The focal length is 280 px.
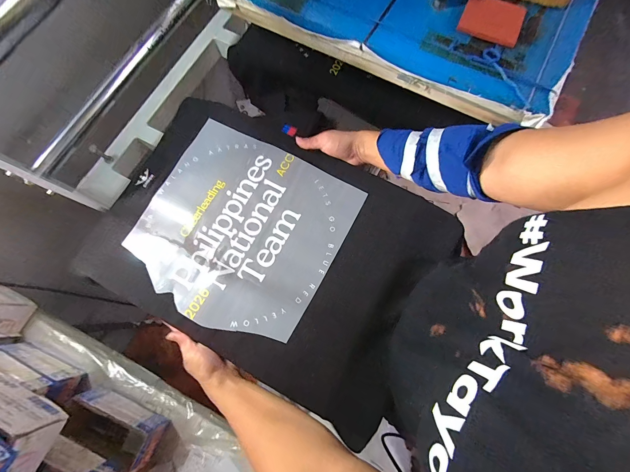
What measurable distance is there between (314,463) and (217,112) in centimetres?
60.4

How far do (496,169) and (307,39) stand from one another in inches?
15.76

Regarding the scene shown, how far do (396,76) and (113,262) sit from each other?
23.41 inches

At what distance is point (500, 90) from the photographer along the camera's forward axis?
442 mm

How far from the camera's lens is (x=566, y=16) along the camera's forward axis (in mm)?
469

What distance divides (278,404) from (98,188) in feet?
2.10

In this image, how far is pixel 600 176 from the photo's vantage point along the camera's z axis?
0.782ft

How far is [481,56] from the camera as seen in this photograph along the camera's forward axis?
1.487 feet

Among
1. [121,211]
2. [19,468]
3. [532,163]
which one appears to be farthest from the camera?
[121,211]

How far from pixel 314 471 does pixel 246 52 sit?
2.590 ft

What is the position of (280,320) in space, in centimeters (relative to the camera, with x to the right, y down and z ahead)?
(-5.8, 14.4, 48.2)

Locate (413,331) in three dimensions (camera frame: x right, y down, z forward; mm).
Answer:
(164, 160, 473)

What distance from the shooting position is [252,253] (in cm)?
51.1

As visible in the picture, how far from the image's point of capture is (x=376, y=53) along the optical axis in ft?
1.55

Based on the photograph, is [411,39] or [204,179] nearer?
[411,39]

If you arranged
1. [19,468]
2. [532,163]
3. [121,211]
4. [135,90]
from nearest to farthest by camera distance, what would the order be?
[532,163] → [19,468] → [121,211] → [135,90]

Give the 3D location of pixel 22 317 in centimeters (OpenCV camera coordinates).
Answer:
(-61.4, 17.1, 59.6)

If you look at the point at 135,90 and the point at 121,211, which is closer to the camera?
the point at 121,211

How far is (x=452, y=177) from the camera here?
1.345 ft

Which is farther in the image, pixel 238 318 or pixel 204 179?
pixel 204 179

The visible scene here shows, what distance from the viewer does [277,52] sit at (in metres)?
0.65

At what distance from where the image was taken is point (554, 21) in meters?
0.47

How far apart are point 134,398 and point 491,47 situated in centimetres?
92.6
